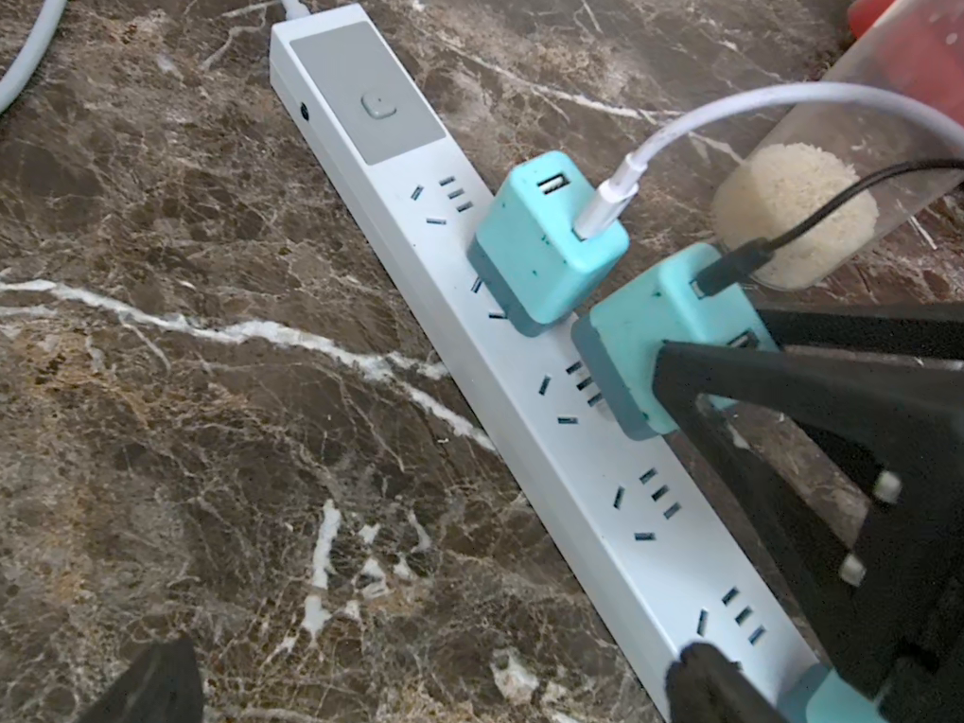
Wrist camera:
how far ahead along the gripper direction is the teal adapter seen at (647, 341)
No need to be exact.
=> 9 centimeters.
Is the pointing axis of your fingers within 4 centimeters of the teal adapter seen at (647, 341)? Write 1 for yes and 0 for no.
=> 0
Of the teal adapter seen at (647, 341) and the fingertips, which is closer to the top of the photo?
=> The teal adapter seen at (647, 341).
